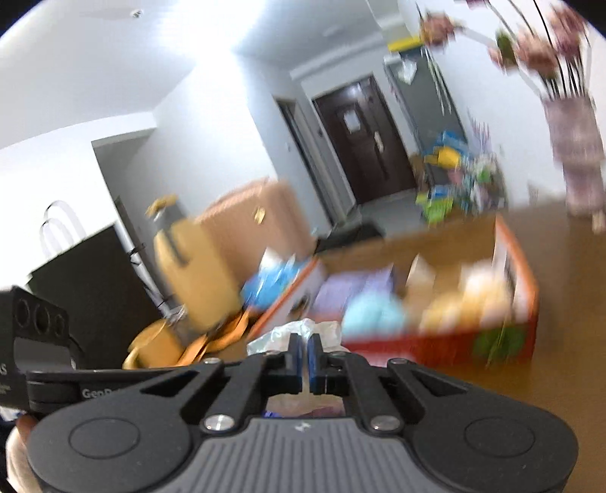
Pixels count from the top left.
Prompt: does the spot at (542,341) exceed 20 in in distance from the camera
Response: no

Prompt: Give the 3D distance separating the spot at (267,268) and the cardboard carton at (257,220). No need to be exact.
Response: The spot at (267,268) and the cardboard carton at (257,220) sit about 5 in from each other.

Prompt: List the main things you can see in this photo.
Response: There is a black gripper, an open box of soft-coloured items, a yellow mug, a yellow container with a handle, a tan bag, a black bag, a vase of flowers and a dark door.

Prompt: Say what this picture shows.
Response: The picture shows a black gripper facing a cluttered brown table with an open box on it, in a white-walled room.

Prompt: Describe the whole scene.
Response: A black gripper is in the foreground, in front of a brown tabletop holding an open red-sided box with purple, blue and yellow items inside. To the left are a yellow mug, a yellow container, a tan bag and a black bag, while a vase of pinkish flowers stands on the right. Behind the table is a white-walled room with a dark brown door, and the view is tilted.

